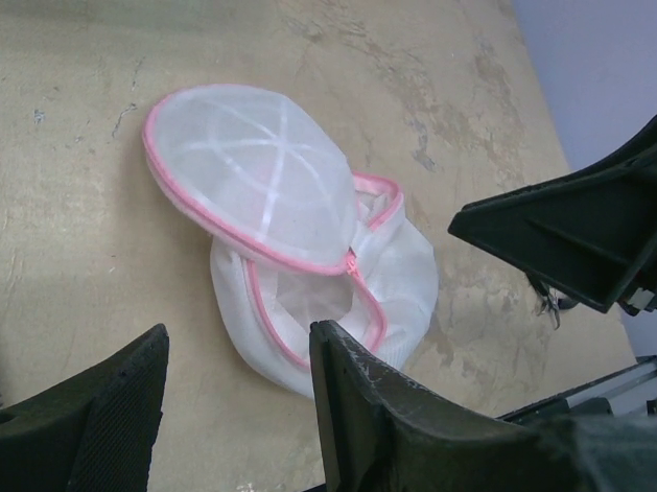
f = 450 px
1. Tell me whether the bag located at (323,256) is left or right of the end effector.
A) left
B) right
B)
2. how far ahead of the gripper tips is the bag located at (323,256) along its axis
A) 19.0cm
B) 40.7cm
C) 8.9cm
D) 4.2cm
C)
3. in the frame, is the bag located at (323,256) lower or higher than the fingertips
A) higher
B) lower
A)
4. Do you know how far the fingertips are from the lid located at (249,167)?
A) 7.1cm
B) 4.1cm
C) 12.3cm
C)
